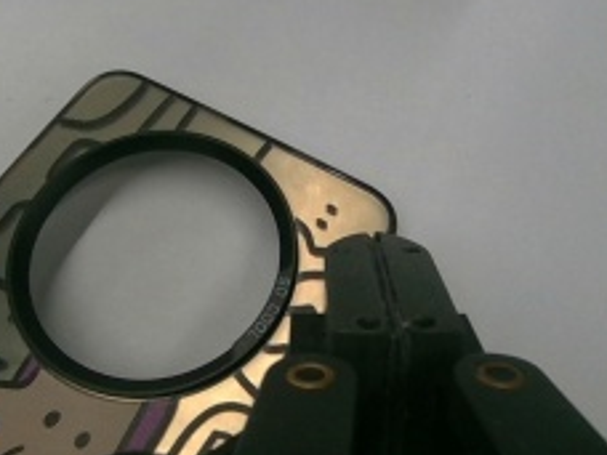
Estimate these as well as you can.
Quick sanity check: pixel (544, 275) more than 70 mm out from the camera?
Yes.
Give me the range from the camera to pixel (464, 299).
Roughly 120 mm.
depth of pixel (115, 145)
Roughly 128 mm.
